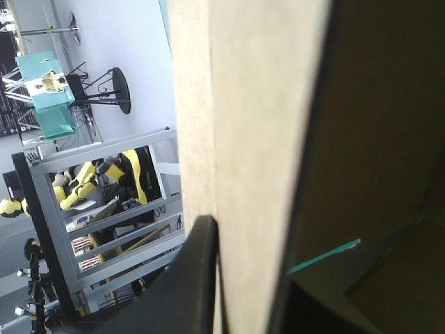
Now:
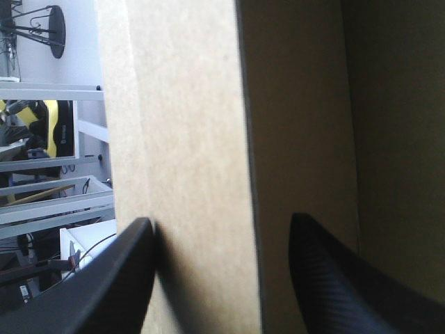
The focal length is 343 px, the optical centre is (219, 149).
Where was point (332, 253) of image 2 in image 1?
on the gripper
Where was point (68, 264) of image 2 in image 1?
hidden
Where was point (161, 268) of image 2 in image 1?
moved
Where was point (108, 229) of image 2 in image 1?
hidden
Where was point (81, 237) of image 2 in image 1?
hidden
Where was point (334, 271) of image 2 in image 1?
on the gripper
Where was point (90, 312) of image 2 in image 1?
on the gripper
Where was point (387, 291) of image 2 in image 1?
on the gripper
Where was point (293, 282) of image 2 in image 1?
on the gripper
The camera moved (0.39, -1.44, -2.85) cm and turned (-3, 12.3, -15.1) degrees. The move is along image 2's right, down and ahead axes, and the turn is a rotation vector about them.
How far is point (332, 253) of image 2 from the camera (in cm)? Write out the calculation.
Same point in image 1: it moves with the camera, so can't triangulate
Depth ≈ 8.8 cm
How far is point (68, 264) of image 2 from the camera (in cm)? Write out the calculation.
Same point in image 1: hidden, so can't triangulate
Depth ≈ 163.6 cm
